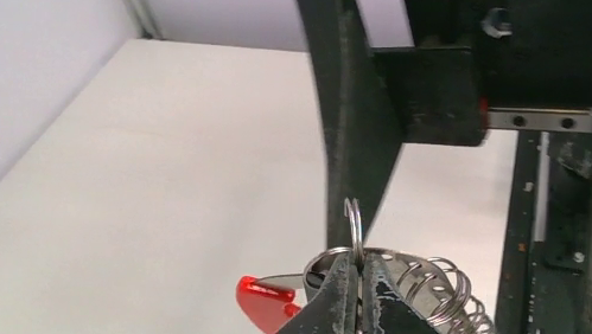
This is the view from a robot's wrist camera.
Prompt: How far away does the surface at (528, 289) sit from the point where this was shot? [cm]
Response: 51.3

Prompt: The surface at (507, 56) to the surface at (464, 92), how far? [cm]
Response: 2.2

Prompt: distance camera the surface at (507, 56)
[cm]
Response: 19.6

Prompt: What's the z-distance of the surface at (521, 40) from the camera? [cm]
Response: 18.0

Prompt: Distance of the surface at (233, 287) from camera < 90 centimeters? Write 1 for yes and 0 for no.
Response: 1

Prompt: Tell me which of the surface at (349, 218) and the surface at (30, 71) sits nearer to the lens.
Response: surface at (349, 218)

